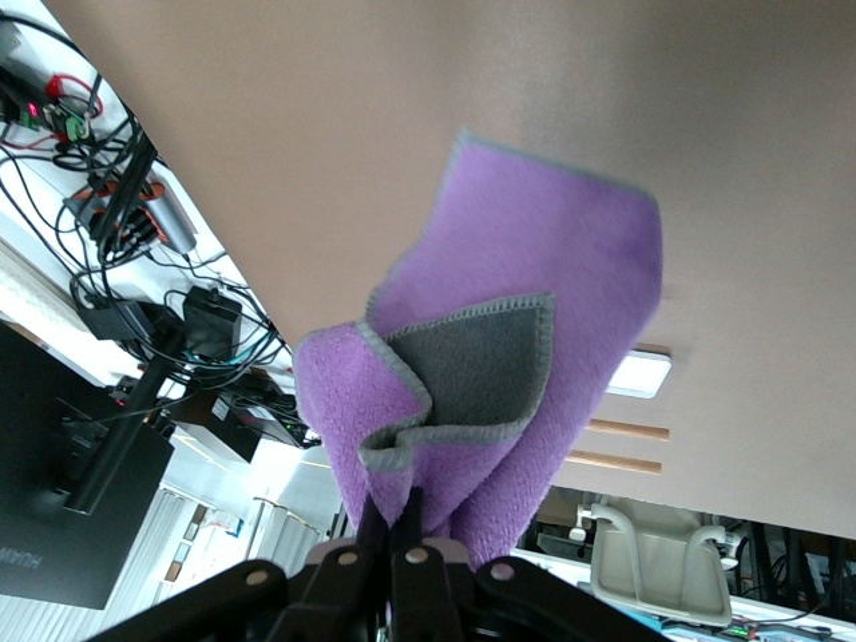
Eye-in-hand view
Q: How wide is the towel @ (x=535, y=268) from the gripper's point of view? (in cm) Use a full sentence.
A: The real-world width of the towel @ (x=535, y=268) is close to 9.2 cm.
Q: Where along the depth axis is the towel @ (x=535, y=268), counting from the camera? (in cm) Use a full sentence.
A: From where the picture was taken, the towel @ (x=535, y=268) is about 19.7 cm away.
